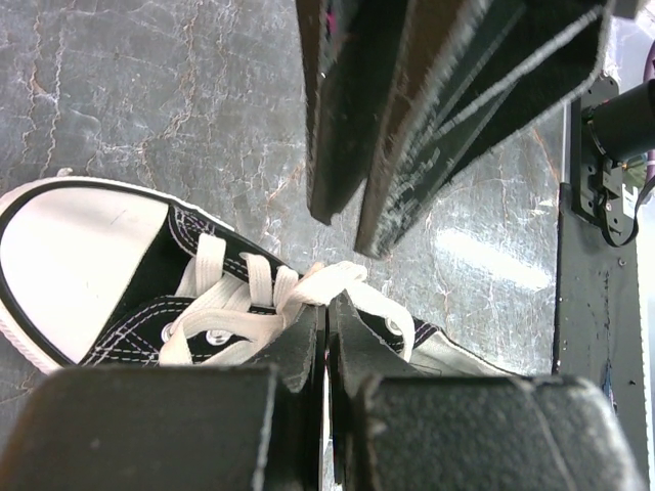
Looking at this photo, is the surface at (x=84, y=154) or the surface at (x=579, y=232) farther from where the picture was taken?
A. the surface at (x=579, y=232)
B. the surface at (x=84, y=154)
A. the surface at (x=579, y=232)

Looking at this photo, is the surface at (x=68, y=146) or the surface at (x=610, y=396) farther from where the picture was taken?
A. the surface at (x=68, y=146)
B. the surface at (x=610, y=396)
B. the surface at (x=610, y=396)

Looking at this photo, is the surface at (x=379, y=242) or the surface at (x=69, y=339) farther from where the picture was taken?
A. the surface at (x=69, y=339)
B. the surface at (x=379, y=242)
A. the surface at (x=69, y=339)

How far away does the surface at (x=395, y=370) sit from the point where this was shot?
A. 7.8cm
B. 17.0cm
A. 7.8cm

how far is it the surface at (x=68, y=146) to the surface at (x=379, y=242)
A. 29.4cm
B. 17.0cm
B. 17.0cm

